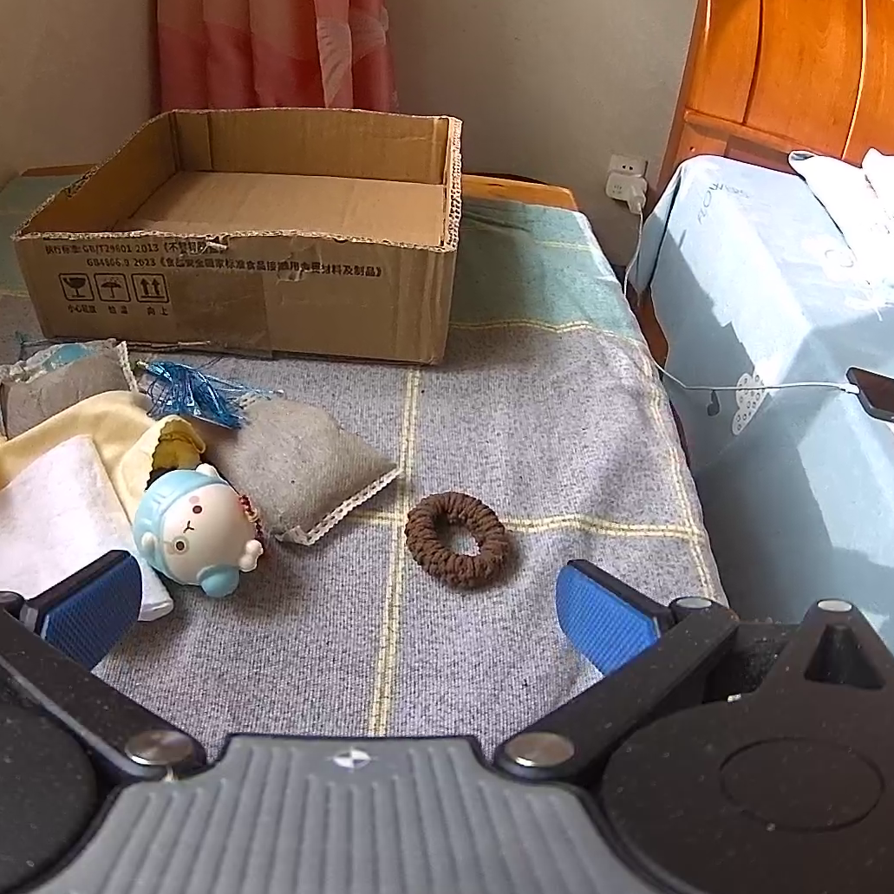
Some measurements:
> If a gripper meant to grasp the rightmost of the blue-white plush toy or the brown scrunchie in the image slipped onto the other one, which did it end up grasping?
The blue-white plush toy
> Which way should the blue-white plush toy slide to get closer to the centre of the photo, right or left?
Right
